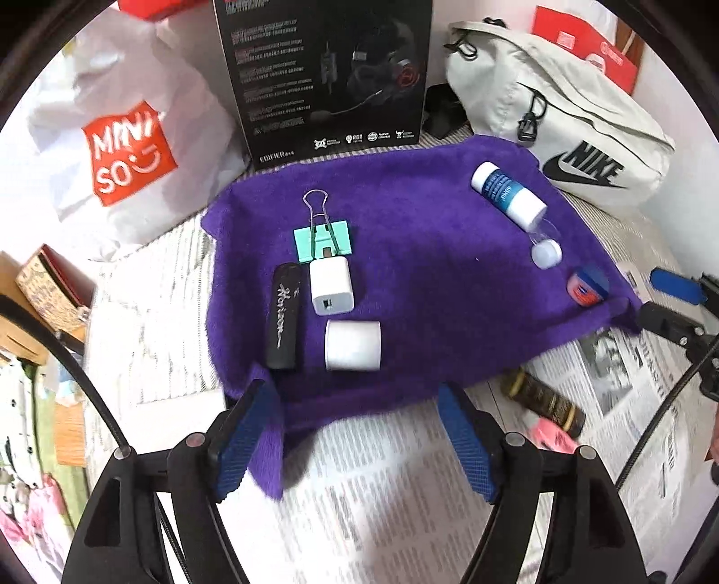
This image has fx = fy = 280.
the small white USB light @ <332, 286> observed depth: 17.2 centimetres
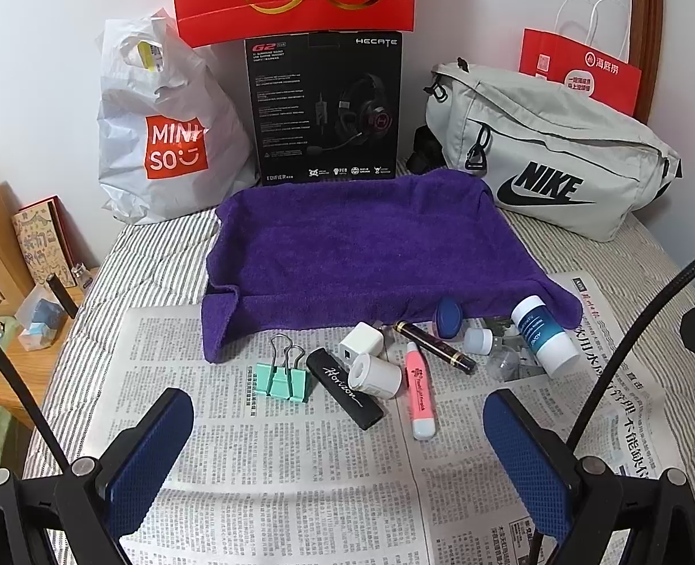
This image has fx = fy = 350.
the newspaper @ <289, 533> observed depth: 18.3 centimetres
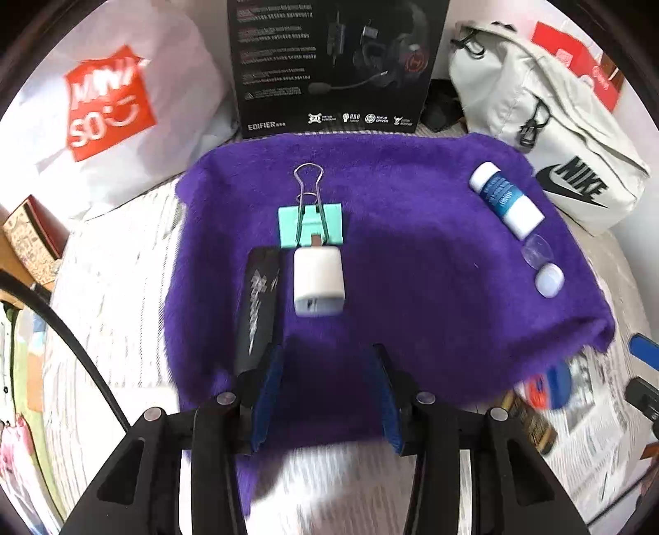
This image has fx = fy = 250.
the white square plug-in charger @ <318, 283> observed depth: 12.8 centimetres
